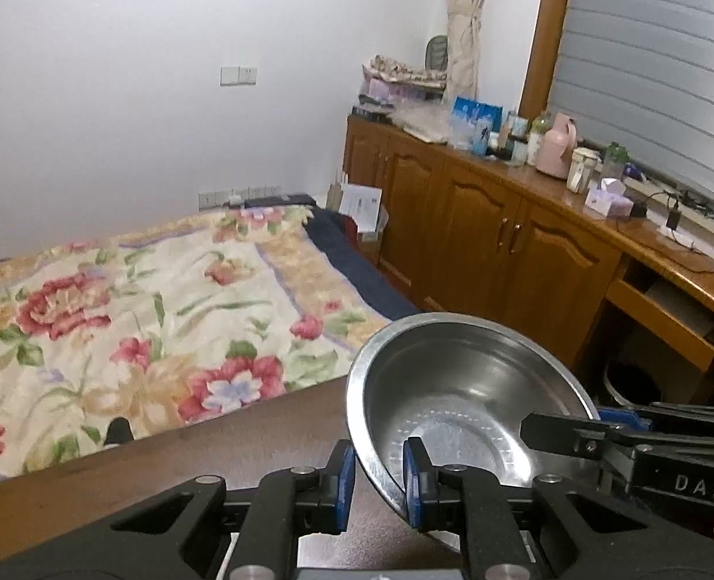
Who's closer to the camera, the surface at column 147, row 206 or the steel bowl at column 460, row 406?
=> The steel bowl at column 460, row 406.
At what distance from the camera does the desk at column 89, row 493 appear (m)?
=> 0.25 m.
The surface at column 363, row 19 is how far from the camera (m)?
=> 1.88 m.
Need to know the nearer one: the surface at column 653, row 150 or the surface at column 230, row 326.
=> The surface at column 230, row 326.
Work out which of the surface at column 179, row 227 and the surface at column 391, row 360 is closer to the camera.
=> The surface at column 391, row 360.
Is the surface at column 484, row 168 less than 0.93 m from the camera? True or false?
=> False.
